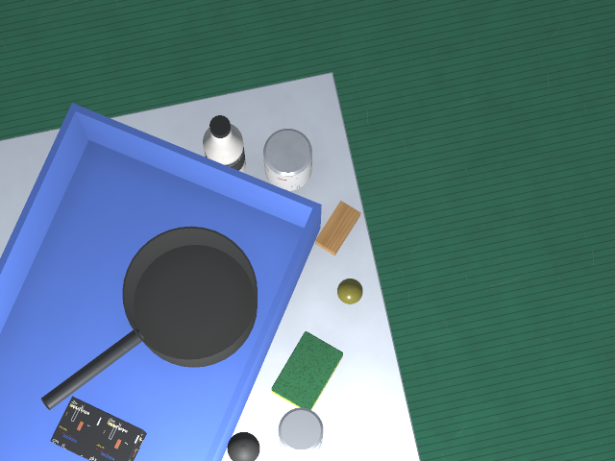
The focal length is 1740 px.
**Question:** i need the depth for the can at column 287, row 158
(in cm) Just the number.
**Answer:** 262

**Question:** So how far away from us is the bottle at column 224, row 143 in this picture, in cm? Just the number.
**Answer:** 255

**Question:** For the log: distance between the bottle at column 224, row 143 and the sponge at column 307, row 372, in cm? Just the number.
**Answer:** 37

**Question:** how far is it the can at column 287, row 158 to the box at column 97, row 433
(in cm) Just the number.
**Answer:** 50

